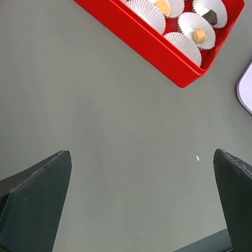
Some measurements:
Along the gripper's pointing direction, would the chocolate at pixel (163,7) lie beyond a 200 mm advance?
Yes.
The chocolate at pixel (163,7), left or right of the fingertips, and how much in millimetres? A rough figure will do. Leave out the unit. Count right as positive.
36
